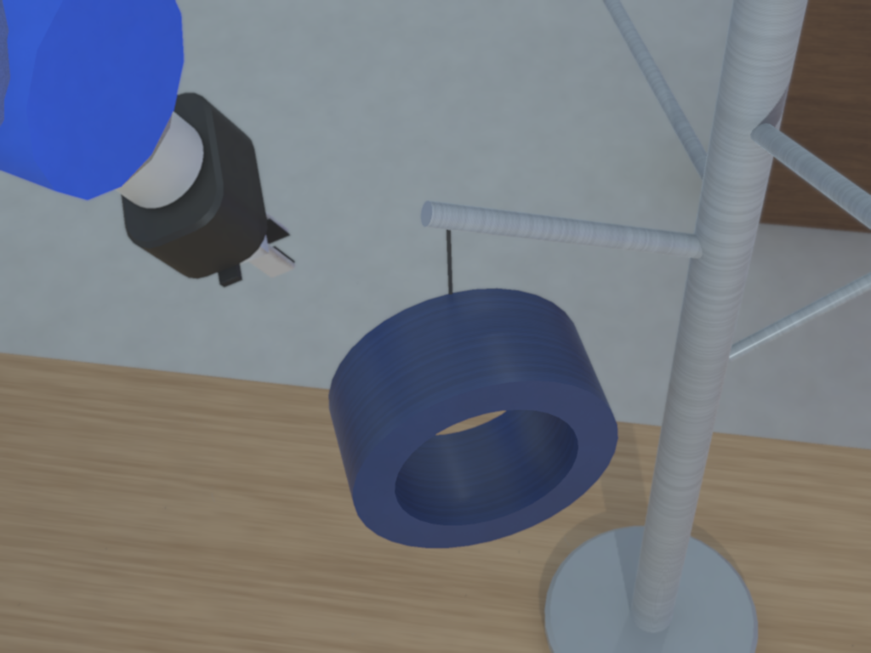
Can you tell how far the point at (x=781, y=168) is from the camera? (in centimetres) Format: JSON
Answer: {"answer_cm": 215.0}
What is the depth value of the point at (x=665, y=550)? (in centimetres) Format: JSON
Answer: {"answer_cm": 69.4}
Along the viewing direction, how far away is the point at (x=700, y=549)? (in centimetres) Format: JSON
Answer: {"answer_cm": 79.8}
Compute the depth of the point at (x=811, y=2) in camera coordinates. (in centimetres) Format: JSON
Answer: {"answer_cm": 190.4}
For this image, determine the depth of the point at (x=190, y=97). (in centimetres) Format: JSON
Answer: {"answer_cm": 69.1}
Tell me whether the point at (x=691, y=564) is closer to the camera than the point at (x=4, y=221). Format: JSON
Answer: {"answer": true}
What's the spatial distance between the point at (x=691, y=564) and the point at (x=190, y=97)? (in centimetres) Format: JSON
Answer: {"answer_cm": 39.9}
